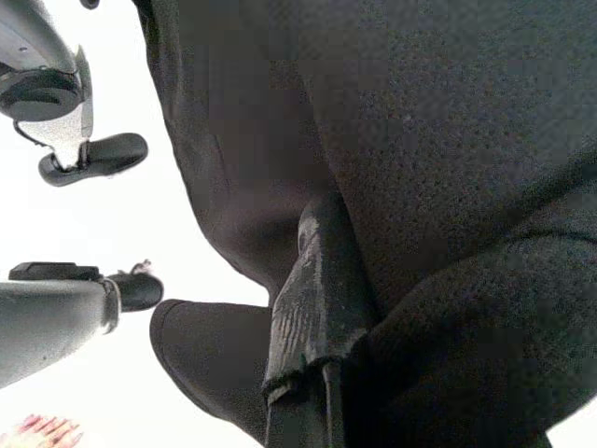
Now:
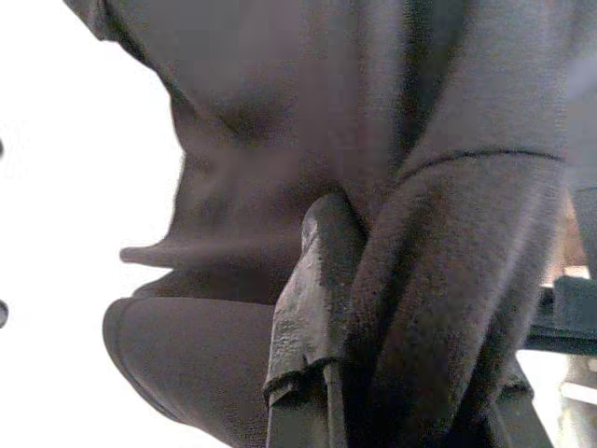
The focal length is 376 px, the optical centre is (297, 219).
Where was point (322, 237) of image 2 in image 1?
on the gripper
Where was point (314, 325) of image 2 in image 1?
moved
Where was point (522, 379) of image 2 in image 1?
on the gripper
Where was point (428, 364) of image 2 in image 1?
on the gripper
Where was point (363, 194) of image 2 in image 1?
on the gripper
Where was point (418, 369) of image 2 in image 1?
on the gripper
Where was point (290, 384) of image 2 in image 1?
on the gripper
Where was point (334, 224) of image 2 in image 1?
on the gripper
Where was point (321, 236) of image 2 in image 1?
on the gripper
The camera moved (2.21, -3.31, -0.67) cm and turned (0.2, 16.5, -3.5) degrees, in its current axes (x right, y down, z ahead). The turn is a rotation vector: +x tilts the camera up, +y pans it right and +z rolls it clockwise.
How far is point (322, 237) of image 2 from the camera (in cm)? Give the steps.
In image 1: it moves with the camera, so can't triangulate
Depth by eye ≈ 7.1 cm
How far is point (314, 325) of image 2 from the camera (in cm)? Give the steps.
In image 1: it moved, so can't triangulate
Depth by eye ≈ 5.8 cm
